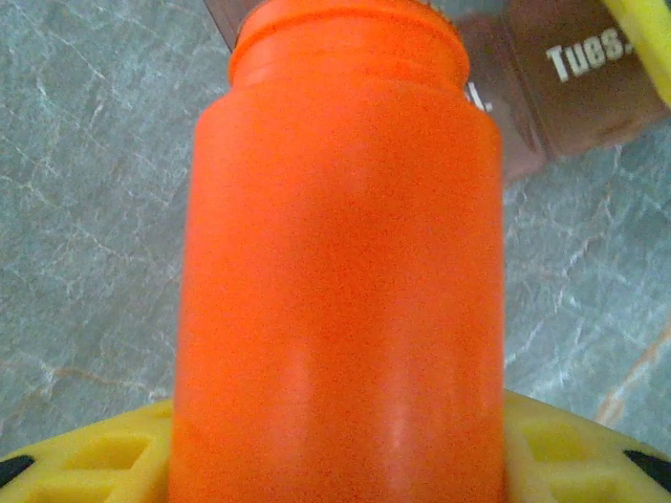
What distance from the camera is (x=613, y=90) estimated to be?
9.0cm

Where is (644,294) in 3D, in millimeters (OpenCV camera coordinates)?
(87, 12, 113)

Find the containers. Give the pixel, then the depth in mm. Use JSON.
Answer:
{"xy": [587, 85], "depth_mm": 91}

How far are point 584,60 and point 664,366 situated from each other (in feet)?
0.283

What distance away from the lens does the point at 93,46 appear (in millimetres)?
125

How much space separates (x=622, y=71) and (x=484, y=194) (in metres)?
0.059

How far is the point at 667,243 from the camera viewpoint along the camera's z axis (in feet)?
0.364

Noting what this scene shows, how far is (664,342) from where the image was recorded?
0.372 ft

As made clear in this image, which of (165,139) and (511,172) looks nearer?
(511,172)

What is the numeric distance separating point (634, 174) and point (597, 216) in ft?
0.047

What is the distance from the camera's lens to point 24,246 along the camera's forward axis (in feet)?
0.438

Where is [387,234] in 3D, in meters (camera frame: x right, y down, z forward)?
(0.007, -0.002, 0.052)

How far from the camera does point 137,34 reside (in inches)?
4.83

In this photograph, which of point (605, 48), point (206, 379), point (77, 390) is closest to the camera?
point (206, 379)

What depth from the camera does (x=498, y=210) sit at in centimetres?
6.4

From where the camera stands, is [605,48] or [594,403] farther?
[594,403]

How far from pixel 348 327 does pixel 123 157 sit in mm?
108

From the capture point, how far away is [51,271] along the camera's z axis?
13.3 cm
